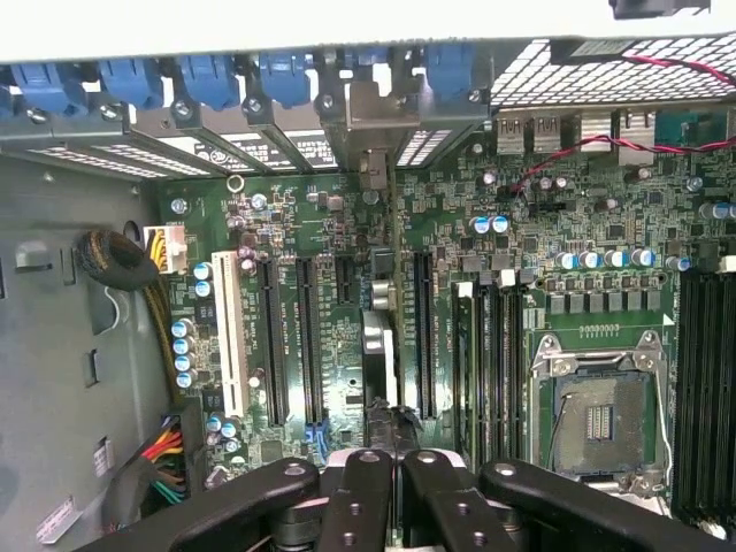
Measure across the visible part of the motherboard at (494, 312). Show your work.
Real span ≈ 27.4 cm
Edge pixels: (171, 305), (678, 316)
Span in the image = √((678 − 171)² + (316 − 305)²) = 507 px
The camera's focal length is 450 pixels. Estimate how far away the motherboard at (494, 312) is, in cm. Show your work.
Depth = focal length × real span ÷ span in the image = 450 × 27.4 ÷ 507 = 24.3 cm
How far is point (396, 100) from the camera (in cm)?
12.5
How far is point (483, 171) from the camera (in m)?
0.234
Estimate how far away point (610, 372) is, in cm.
24.5
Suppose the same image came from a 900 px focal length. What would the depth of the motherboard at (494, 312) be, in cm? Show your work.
Depth = focal length × real span ÷ span in the image = 900 × 27.4 ÷ 507 = 48.6 cm
